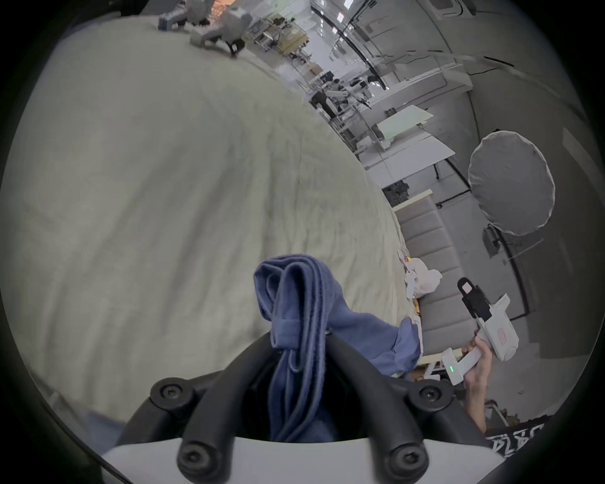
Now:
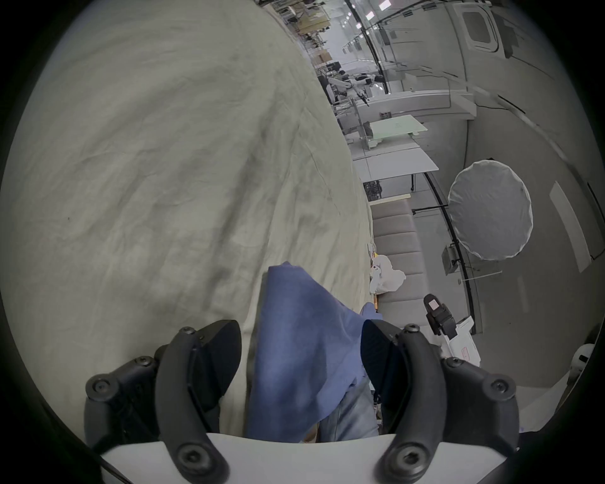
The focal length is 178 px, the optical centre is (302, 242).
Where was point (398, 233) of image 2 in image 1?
[428, 232]
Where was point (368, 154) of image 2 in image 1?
[385, 156]
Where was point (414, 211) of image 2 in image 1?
[440, 204]
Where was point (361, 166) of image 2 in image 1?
[381, 170]
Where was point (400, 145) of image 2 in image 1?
[412, 138]
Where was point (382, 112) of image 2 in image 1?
[386, 110]
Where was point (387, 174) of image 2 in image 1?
[408, 171]
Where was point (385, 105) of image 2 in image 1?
[386, 102]
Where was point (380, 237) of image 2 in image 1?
[411, 240]
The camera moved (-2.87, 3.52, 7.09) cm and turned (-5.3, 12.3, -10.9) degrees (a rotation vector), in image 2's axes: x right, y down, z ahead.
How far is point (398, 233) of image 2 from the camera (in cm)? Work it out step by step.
Match in image 1: (428, 232)
Lens distortion: too large to triangulate
Depth ≈ 116.0 cm
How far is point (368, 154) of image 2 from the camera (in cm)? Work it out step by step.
Match in image 1: (385, 156)
Lens distortion: too large to triangulate
Depth ≈ 329.6 cm
